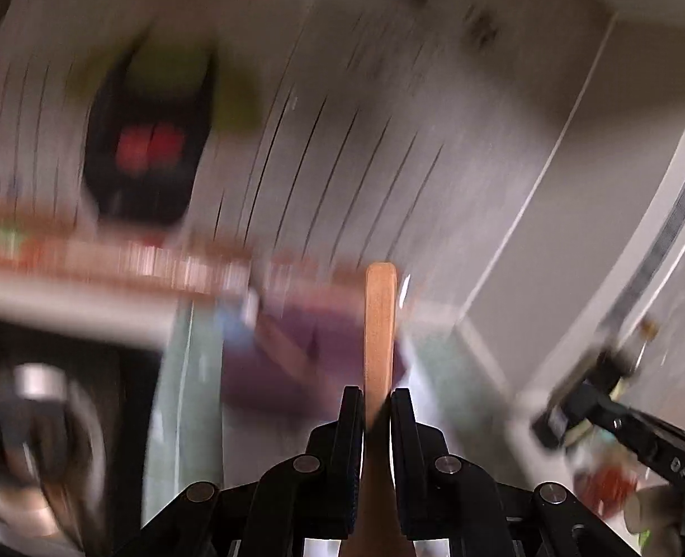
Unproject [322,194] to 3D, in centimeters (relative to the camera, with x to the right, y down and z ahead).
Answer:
(-2.6, -10.5, 42.3)

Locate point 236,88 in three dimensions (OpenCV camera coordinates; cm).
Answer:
(-12.1, -21.1, 32.7)

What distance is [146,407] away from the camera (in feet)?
0.987

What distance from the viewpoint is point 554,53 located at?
1.126ft

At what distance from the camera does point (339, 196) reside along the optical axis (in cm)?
42.9

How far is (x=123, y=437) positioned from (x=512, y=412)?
1.661ft

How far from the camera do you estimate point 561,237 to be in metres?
0.412

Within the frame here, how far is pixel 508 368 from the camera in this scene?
0.466 metres

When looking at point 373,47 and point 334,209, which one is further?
point 334,209

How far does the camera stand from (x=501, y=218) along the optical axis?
1.626ft

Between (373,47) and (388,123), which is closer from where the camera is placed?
(373,47)

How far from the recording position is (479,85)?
36.7 centimetres

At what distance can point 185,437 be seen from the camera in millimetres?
291

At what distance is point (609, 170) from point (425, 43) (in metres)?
0.289

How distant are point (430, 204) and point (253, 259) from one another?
25.3 cm

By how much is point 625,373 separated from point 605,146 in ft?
1.058

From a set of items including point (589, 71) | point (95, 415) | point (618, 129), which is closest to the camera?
point (95, 415)

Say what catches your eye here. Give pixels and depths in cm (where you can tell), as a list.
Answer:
- round pot (32, 432)
- wooden spoon (379, 354): 12.0 cm
